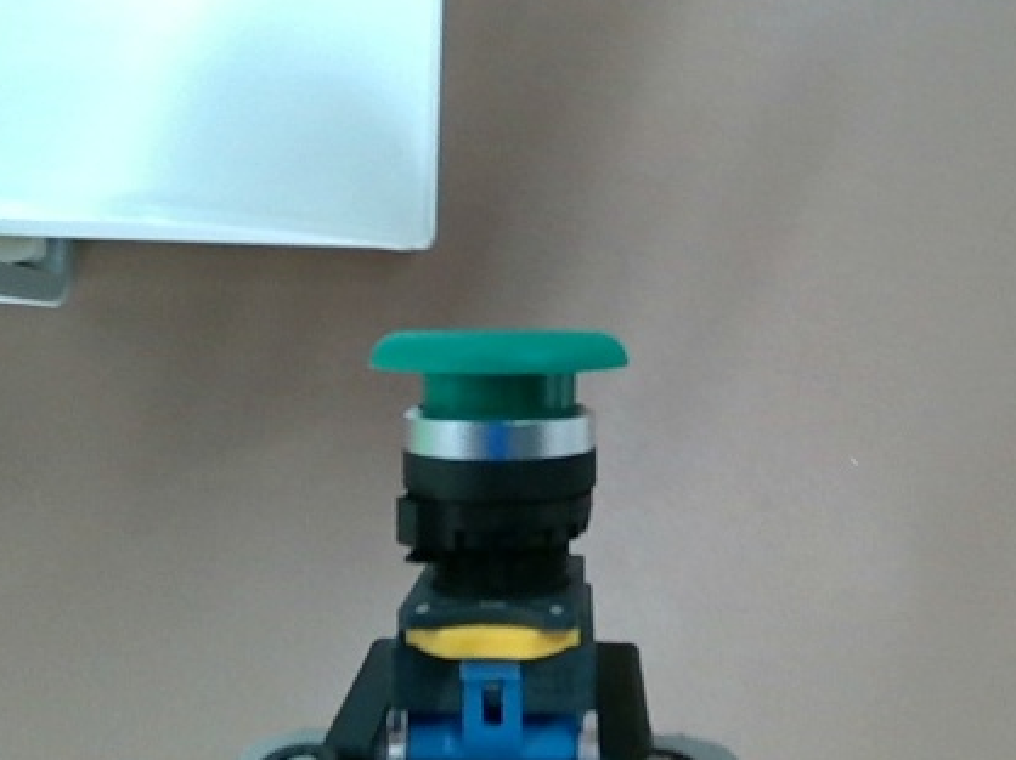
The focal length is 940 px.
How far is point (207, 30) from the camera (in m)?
0.31
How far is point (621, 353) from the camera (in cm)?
13.8
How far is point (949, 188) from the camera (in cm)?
40.8
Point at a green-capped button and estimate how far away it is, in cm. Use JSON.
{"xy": [487, 375], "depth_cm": 13.2}
